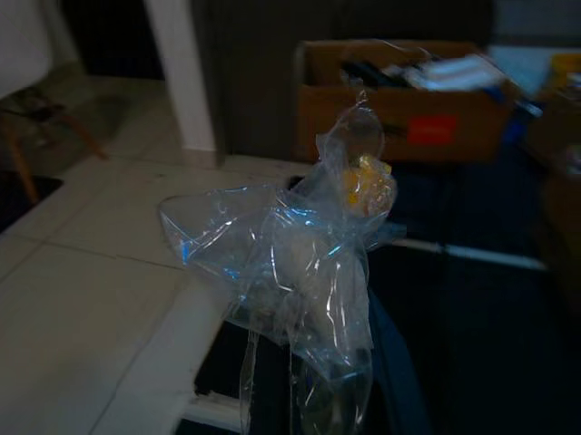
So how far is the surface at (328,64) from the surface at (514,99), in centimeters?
46cm
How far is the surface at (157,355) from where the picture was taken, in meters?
0.92m
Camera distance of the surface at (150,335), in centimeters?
96cm
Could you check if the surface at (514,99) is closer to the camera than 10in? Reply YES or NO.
NO
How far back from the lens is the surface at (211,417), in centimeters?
79cm
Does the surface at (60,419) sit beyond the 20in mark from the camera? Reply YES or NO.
YES
